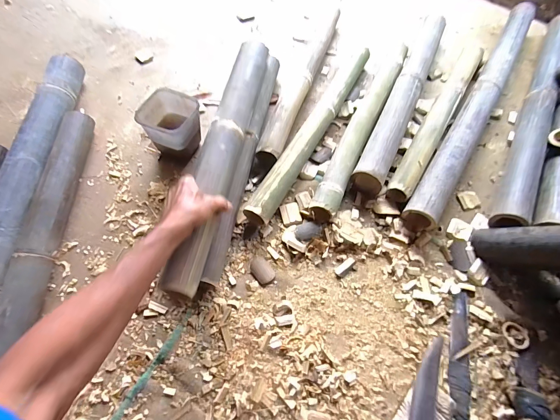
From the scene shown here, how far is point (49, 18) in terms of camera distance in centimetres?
86.0

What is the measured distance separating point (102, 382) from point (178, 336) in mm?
144

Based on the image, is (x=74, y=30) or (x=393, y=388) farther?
(x=74, y=30)

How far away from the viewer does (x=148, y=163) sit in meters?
0.708

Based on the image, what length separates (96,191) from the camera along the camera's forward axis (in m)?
0.672

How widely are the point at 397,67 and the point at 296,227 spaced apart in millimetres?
560

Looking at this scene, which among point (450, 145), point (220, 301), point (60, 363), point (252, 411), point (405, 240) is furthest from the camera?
point (450, 145)

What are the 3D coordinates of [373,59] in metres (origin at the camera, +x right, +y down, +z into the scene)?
(0.290, -0.468, 0.910)

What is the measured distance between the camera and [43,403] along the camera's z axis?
0.875ft

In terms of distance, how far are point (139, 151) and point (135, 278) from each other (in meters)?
0.455

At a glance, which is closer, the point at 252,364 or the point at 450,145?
the point at 252,364

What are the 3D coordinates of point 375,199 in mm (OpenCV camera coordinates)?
(225, -24, 688)

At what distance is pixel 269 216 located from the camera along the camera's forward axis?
0.630 meters

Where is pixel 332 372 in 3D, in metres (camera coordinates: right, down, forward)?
(0.095, 0.296, 0.533)

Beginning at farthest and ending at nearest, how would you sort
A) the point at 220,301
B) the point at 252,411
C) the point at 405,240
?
the point at 405,240 > the point at 220,301 > the point at 252,411

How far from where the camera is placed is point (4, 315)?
49.7 cm

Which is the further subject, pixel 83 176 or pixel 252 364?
pixel 83 176

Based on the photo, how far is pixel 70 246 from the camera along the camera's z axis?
612 millimetres

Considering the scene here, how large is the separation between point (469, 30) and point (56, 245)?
141.9 cm

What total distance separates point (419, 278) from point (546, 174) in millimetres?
438

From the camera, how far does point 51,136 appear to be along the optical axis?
66.0 centimetres

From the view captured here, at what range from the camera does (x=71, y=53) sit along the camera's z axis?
2.713 feet

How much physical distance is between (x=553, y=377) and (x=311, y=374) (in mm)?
444
